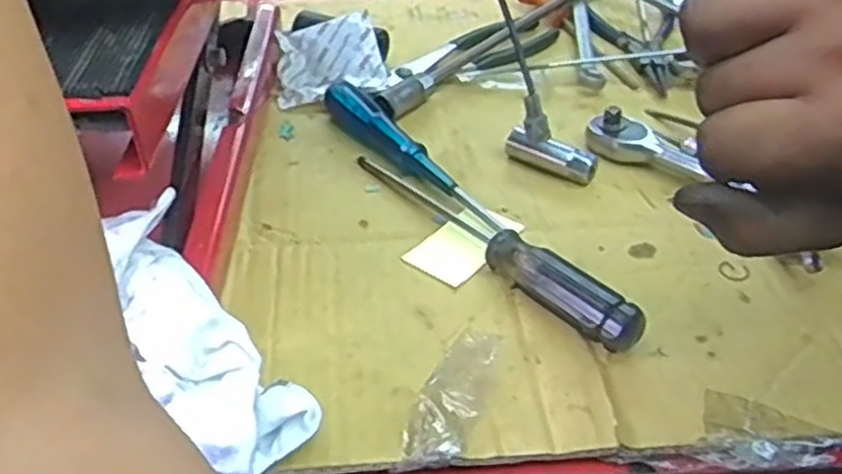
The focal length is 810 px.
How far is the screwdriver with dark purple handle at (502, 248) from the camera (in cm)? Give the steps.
Opposite edges: (361, 155), (638, 341)
Real size parallel to the image plane: about 20.3 cm
Size in pixels = sqrt((638 - 361)^2 + (341 - 155)^2) = 334 px
Depth = focal length * real size / size in pixels = 810 * 20.3 / 334 = 49.2 cm
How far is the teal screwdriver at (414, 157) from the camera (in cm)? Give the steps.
Opposite edges: (341, 81), (494, 230)
Real size parallel to the image plane: about 14.9 cm
Size in pixels = sqrt((494 - 341)^2 + (230 - 81)^2) = 214 px
Depth = focal length * real size / size in pixels = 810 * 14.9 / 214 = 56.4 cm
